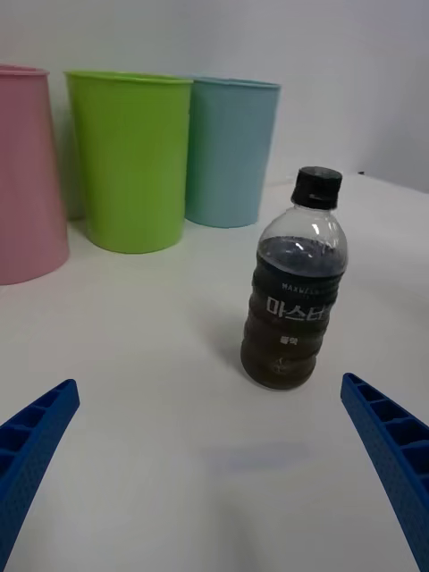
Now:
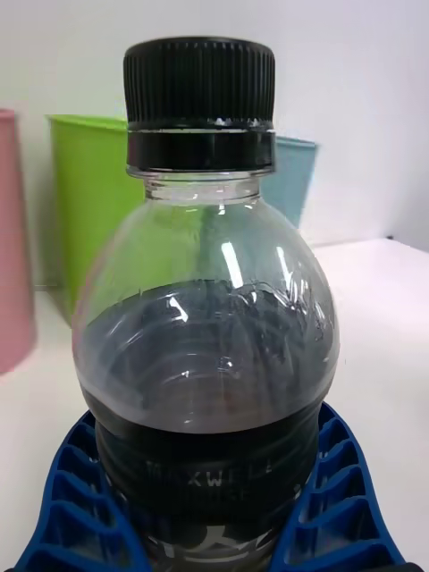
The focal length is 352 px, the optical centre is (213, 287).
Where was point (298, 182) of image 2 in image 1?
[268, 118]
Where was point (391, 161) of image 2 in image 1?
[360, 100]
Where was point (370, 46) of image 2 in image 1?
out of view
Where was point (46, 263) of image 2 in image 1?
[70, 198]
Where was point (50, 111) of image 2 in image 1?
[64, 68]
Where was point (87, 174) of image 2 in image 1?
[105, 116]
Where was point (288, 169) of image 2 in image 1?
[259, 107]
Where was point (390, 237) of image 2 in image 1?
[361, 172]
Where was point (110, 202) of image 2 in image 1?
[124, 136]
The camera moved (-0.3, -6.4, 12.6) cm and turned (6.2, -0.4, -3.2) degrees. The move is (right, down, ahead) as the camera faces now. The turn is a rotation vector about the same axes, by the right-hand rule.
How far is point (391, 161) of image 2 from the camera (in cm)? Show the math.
Match in image 1: (360, 100)
Lens distortion: small
Without the rotation = (360, 100) rotated by (-6.2, 0.4, 3.2) degrees = (364, 154)
Disparity in x = 364 − 391 = -27 px
Pixels from centre = 364 − 213 = 151 px
Depth = (focal length × move right − pixels from centre × move ahead) / disparity = (352 × (-0.3) − 151 × 12.6) / (-27) = (-105.6 − 1902.6) / (-27) = -2008.2 / (-27) = 74.4 cm
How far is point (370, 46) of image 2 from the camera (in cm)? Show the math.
Match in image 1: out of view, so can't triangulate
Depth by eye ≈ 57.9 cm
